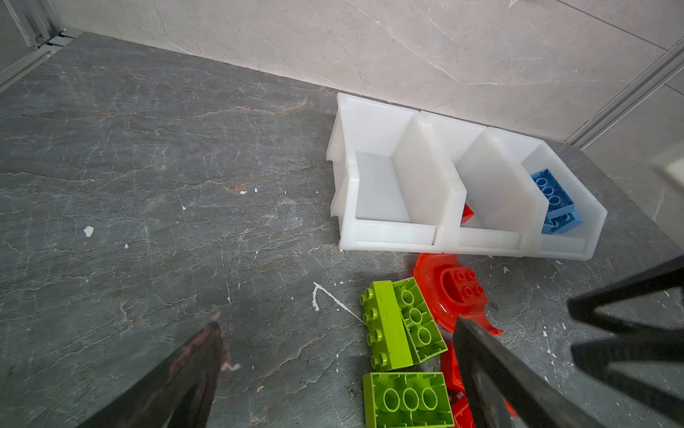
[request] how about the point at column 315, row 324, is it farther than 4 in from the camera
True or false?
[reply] true
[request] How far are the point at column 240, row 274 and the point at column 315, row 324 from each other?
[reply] About 3.2 in, straight-line.
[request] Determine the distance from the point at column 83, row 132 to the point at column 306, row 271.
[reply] ~11.2 in
